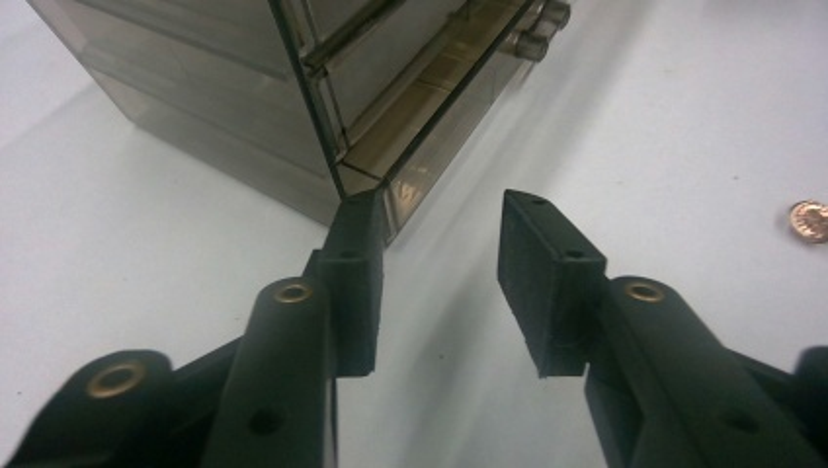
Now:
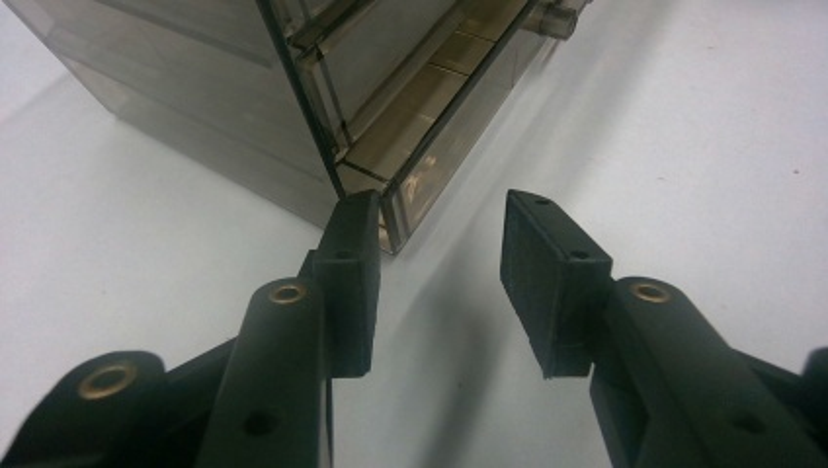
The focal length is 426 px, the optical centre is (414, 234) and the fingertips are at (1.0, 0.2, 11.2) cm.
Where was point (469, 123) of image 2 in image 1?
[454, 132]
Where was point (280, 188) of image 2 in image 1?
[286, 188]
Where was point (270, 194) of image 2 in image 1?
[276, 194]
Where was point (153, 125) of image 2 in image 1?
[170, 132]
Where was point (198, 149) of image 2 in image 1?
[210, 153]
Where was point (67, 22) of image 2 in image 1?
[99, 40]
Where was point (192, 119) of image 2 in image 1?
[208, 126]
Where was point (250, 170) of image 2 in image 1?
[260, 172]
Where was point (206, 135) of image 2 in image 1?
[220, 140]
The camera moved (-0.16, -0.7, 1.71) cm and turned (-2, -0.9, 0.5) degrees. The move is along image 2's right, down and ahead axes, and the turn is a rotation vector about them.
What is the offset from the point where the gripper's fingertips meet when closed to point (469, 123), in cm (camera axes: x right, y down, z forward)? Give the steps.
Same point in image 1: (454, 132)
Lens distortion: small
With the camera's turn undone = (454, 132) rotated by (2, 0.9, -0.5) degrees = (460, 116)
Parallax in x = 460 - 469 = -9 px, too small to triangulate
Estimated depth ≈ 13.9 cm
Right of the camera = (x - centre x) · depth / focal length = (469 - 414) · 13.9 / 426 = 1.8 cm
Down from the camera = (y - centre y) · depth / focal length = (123 - 234) · 13.9 / 426 = -3.6 cm
Offset = (right, down, depth) - fingertips = (1.8, -3.6, 13.9) - (1.0, 0.2, 11.2) = (0.8, -3.8, 2.7) cm
Would closing now pinch that exact spot? no
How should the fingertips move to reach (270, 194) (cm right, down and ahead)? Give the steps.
Same point in image 1: (276, 194)
Lens distortion: small
With the camera's turn undone = (276, 194) rotated by (2, 0.9, -0.5) degrees = (282, 180)
Parallax in y = 180 - 194 = -14 px
Pixels from centre = 180 - 234 = -54 px
Depth = (focal length · move down - pixels from centre · move ahead) / parallax = (426 · (-0.7) - (-54) · 1.71) / (-14) = (-298.2 - (-92.34)) / (-14) = -205.86 / (-14) = 14.7 cm
Right of the camera = (x - centre x) · depth / focal length = (270 - 414) · 14.7 / 426 = -5.0 cm
Down from the camera = (y - centre y) · depth / focal length = (194 - 234) · 14.7 / 426 = -1.4 cm
Offset = (right, down, depth) - fingertips = (-5.0, -1.4, 14.7) - (1.0, 0.2, 11.2) = (-6.0, -1.6, 3.5) cm
Would closing now pinch that exact spot? no
